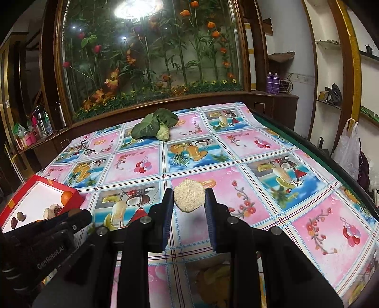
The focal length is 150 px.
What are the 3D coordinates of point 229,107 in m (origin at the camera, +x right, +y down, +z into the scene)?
(0.149, -0.174, 0.490)

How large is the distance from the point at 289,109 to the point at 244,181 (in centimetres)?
140.4

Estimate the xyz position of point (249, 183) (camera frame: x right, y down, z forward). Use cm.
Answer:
(9.8, 4.3, 21.6)

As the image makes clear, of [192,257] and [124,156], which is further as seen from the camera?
[124,156]

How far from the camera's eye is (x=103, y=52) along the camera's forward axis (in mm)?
849

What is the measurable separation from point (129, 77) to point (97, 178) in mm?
1077

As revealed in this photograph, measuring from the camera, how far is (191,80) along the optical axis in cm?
115.5

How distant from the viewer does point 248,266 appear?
4.2 centimetres

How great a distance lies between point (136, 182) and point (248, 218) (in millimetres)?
193

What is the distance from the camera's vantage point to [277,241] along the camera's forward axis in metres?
0.052

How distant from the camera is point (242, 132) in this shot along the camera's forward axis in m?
0.382

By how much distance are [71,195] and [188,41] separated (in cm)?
133.3

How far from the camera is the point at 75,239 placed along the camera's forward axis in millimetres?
140

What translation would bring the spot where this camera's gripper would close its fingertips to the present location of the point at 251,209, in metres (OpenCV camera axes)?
(0.083, 0.034, 0.044)

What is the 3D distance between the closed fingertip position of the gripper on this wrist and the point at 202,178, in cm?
11.4

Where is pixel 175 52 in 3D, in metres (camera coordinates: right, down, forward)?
(-0.105, -0.877, 1.010)

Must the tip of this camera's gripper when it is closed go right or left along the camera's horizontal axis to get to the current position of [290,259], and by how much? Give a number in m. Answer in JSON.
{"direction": "right", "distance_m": 0.046}

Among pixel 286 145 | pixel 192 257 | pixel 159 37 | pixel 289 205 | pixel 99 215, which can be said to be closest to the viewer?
pixel 192 257

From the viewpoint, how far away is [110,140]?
0.436m

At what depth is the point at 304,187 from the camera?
180 millimetres

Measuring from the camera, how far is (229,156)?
28.8 centimetres

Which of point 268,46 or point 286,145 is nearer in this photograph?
point 286,145

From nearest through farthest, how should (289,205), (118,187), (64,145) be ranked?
1. (289,205)
2. (118,187)
3. (64,145)

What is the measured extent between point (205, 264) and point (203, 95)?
118.0 cm

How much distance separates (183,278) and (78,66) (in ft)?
5.056

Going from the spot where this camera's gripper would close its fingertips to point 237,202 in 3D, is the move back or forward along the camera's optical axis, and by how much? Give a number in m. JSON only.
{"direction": "forward", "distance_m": 0.058}
